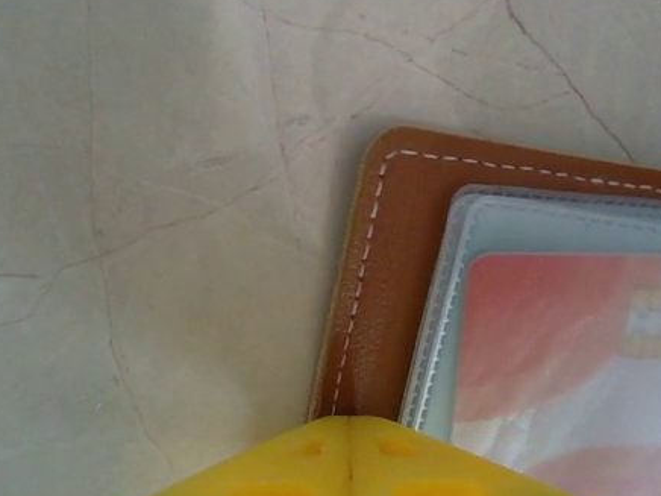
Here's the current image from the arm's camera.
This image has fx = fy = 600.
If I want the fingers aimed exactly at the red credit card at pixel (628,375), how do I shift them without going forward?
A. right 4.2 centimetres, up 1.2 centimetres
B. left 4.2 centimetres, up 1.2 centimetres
A
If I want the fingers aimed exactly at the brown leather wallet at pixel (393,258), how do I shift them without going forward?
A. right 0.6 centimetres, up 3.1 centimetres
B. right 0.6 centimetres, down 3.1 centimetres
A
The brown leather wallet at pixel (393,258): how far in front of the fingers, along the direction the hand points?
0.5 centimetres.
